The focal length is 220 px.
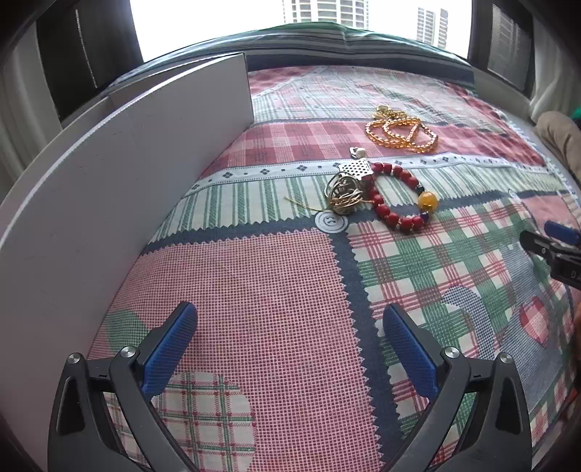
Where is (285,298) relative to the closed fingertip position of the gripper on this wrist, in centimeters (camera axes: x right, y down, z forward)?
(-0.1, 0.1, 0.6)

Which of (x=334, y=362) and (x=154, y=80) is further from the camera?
(x=154, y=80)

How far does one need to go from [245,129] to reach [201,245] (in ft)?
0.630

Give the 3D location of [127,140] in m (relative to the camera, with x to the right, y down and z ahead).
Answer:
(-0.117, -0.074, 0.121)

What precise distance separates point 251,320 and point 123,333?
0.326 feet

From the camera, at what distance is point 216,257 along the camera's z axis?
6.13 inches

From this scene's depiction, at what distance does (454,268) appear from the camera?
0.135 m

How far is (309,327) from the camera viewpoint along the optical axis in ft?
0.409

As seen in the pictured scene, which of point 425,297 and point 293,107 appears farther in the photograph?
point 293,107

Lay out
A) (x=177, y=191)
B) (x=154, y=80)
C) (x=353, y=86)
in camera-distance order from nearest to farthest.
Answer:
1. (x=177, y=191)
2. (x=154, y=80)
3. (x=353, y=86)

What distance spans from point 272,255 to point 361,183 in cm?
9.5

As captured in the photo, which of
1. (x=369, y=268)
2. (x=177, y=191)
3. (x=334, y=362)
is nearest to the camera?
(x=334, y=362)

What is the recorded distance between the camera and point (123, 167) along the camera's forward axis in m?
0.126

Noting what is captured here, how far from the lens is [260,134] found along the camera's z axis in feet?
0.833

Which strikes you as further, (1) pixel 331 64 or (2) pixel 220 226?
(1) pixel 331 64

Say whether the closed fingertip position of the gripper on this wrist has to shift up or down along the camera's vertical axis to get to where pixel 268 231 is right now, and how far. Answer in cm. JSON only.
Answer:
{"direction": "up", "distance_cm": 4.2}

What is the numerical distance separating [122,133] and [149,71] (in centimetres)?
56.2

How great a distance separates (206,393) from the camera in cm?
10.1

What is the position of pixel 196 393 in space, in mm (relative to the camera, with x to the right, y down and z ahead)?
(-53, 89, 101)

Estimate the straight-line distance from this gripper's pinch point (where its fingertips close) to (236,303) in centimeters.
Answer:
3.3

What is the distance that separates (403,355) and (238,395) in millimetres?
90

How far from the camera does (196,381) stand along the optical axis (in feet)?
0.345

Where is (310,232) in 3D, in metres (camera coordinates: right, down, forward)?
(0.016, -0.006, 0.166)

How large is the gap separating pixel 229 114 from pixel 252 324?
230 mm

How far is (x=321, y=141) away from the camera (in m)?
0.242

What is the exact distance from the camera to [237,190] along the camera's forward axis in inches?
7.69

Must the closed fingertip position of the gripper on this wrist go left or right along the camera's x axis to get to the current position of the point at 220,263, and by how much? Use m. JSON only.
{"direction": "left", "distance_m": 0.048}
